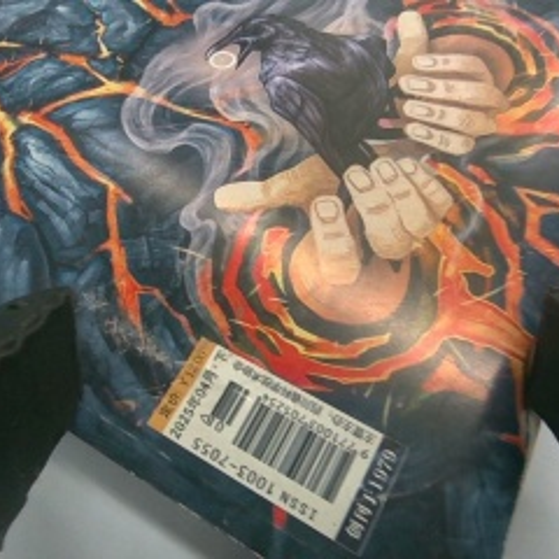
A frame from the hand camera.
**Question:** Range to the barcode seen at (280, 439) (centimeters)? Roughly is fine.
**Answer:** ~9cm

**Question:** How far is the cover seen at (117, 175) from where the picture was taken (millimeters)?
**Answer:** ~108mm

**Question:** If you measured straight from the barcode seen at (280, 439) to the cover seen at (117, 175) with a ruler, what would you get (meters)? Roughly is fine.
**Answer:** ~0.06m

